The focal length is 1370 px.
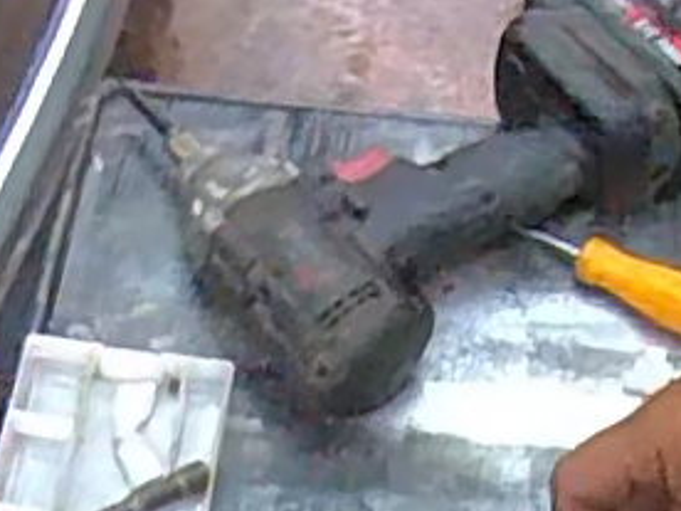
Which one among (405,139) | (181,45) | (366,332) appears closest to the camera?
(366,332)

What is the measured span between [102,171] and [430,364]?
0.175 metres

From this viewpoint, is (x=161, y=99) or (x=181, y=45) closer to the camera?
(x=161, y=99)

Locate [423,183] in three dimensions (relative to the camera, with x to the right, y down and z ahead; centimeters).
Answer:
(3.5, -3.0, 58.0)

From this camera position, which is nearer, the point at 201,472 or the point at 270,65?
the point at 201,472

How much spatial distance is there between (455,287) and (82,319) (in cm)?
16.1

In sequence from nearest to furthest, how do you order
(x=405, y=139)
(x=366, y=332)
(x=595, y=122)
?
1. (x=366, y=332)
2. (x=595, y=122)
3. (x=405, y=139)

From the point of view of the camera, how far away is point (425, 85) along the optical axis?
67.66 inches

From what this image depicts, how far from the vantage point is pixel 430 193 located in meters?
0.574

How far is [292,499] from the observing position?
548mm

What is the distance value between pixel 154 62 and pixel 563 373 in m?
1.175

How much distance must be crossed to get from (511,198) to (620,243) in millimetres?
69

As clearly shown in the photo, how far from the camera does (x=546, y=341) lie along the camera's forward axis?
59.0 cm

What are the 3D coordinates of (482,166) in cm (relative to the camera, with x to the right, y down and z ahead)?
(6.0, -3.8, 58.0)

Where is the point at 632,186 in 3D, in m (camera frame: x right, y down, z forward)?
(0.131, -0.031, 0.612)

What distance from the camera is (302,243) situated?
21.29 inches

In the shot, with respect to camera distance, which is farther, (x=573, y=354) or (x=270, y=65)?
(x=270, y=65)

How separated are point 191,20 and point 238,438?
1208mm

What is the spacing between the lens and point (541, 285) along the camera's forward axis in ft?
1.973

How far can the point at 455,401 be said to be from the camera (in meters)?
0.574

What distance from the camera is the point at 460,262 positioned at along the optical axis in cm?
60.5

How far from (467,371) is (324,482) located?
80mm

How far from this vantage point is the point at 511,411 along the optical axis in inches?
22.59
